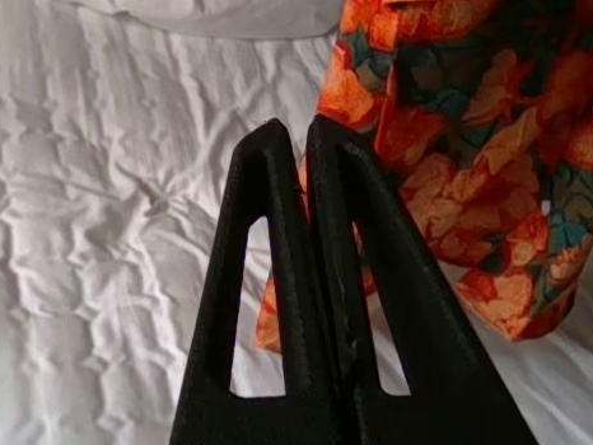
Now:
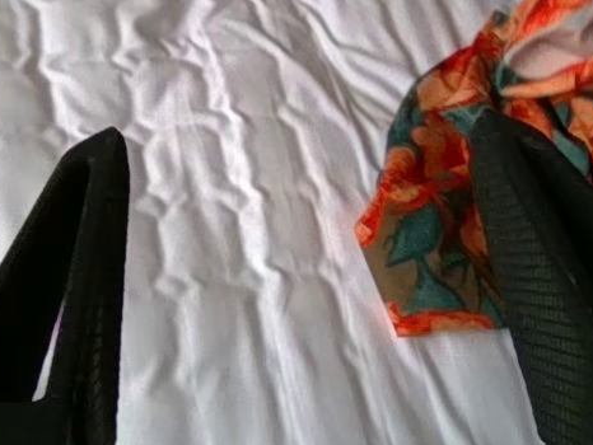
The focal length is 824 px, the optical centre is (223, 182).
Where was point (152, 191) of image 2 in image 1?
[96, 353]
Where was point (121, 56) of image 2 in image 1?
[74, 256]
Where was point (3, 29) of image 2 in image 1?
out of view
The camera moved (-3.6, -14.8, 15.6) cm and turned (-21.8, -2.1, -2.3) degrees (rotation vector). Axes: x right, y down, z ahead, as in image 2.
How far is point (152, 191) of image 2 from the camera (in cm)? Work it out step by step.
Same point in image 1: (96, 353)
Lens distortion: small
Corrected for the turn = (96, 353) rotated by (21.8, 2.1, 2.3) degrees = (127, 31)
Shift in y = 31 - 191 = -160 px
Pixels from centre = 31 - 182 = -151 px
Depth = (focal length * move down - pixels from centre * move ahead) / shift = (824 * (-14.8) - (-151) * 15.6) / (-160) = (-12195.2 - (-2355.6)) / (-160) = -9839.6 / (-160) = 61.5 cm
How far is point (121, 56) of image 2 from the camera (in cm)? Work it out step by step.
Same point in image 1: (74, 256)
Lens distortion: small
Corrected for the turn = (74, 256) rotated by (21.8, 2.1, 2.3) degrees = (103, -70)
Shift in y = -70 - 56 = -126 px
Pixels from centre = -70 - 182 = -252 px
Depth = (focal length * move down - pixels from centre * move ahead) / shift = (824 * (-14.8) - (-252) * 15.6) / (-126) = (-12195.2 - (-3931.2)) / (-126) = -8264 / (-126) = 65.6 cm
